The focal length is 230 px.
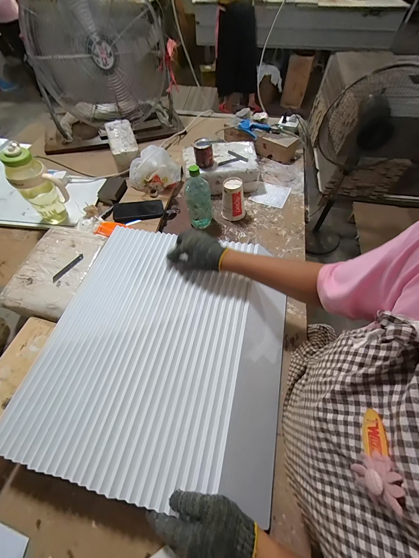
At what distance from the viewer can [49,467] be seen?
39.3 centimetres

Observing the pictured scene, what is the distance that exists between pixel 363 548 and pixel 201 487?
0.813ft

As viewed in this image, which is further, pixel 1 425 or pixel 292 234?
pixel 292 234

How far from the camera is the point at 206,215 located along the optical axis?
0.768m

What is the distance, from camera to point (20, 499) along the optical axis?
451mm

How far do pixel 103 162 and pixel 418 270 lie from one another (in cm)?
121.3

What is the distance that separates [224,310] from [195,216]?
0.372 m

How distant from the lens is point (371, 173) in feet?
5.269

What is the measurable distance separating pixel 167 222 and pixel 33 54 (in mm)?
798

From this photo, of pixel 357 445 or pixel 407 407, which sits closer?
pixel 407 407

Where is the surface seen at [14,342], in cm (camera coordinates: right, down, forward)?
(-45.9, 15.1, 54.3)

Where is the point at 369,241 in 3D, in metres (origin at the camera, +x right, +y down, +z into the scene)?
(1.098, -0.255, 1.588)

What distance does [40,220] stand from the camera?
818mm

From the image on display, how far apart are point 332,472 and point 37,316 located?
654 millimetres

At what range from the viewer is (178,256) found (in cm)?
57.9

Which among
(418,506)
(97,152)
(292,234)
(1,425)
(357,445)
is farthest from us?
(97,152)

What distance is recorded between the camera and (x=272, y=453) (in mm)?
497

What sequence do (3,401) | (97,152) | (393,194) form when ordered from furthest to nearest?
(393,194)
(97,152)
(3,401)

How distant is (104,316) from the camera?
538 millimetres

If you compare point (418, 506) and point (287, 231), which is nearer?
point (418, 506)

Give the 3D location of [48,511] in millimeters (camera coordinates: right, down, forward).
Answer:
(-309, 445, 442)

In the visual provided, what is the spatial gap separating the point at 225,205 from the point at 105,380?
0.604 metres

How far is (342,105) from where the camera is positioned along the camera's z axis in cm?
147.6
